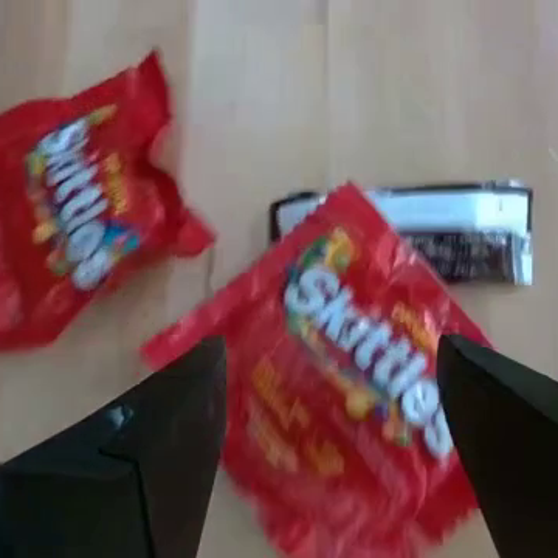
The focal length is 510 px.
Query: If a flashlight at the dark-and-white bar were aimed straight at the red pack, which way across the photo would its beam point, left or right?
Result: Left.
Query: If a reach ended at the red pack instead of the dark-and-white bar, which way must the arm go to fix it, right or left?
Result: Right.
